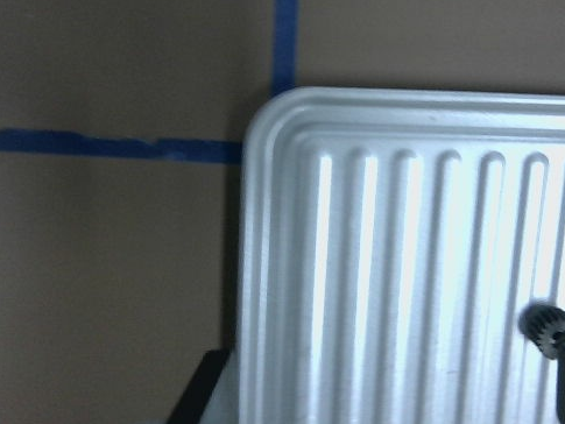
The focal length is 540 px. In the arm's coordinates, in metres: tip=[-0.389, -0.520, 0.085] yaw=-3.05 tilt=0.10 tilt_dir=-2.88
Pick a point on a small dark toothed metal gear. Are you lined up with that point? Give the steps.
Small dark toothed metal gear: at (545, 324)
Where the gripper would land: (359, 275)
Error right in the image ≈ 0.084 m
Error up in the image ≈ -0.025 m
Image right, in the arm's axes = (cos(yaw), sin(yaw)) = (cos(-3.05), sin(-3.05)) = (-0.996, -0.091)
Image up, in the arm's axes = (-sin(yaw), cos(yaw)) = (0.091, -0.996)
Move = error right × image right + error up × image up = 0.084 × (-0.996, -0.091) + (-0.025) × (0.091, -0.996) = (-0.086, 0.017) m
New position = tip + move = (-0.389, -0.520) + (-0.086, 0.017) = (-0.475, -0.503) m
Distance to move = √((-0.086)² + 0.017²) = 0.088 m
Lined up (within 0.02 m)? 0.088 ≥ 0.02, so no
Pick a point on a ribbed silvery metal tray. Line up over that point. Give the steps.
Ribbed silvery metal tray: at (409, 216)
Where the gripper would land: (359, 275)
Error right in the image ≈ 0.023 m
Error up in the image ≈ 0.027 m
Image right, in the arm's axes = (cos(yaw), sin(yaw)) = (cos(-3.05), sin(-3.05)) = (-0.996, -0.091)
Image up, in the arm's axes = (-sin(yaw), cos(yaw)) = (0.091, -0.996)
Move = error right × image right + error up × image up = 0.023 × (-0.996, -0.091) + 0.027 × (0.091, -0.996) = (-0.020, -0.029) m
New position = tip + move = (-0.389, -0.520) + (-0.020, -0.029) = (-0.409, -0.549) m
Distance to move = √((-0.020)² + (-0.029)²) = 0.035 m
Already lined up (within 0.02 m)? 0.035 ≥ 0.02, so no
